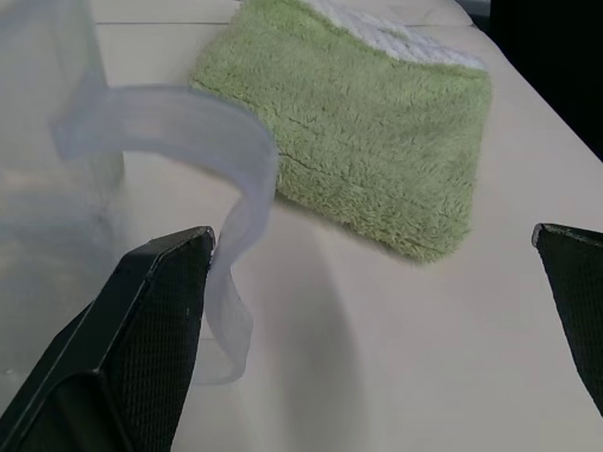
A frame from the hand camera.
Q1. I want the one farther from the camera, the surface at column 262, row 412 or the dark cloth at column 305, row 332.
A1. I can't tell, because I don't see any dark cloth.

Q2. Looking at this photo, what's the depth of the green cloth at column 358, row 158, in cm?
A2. 18.5 cm

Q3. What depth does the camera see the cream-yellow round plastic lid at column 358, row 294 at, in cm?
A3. I can't tell, because I don't see any cream-yellow round plastic lid.

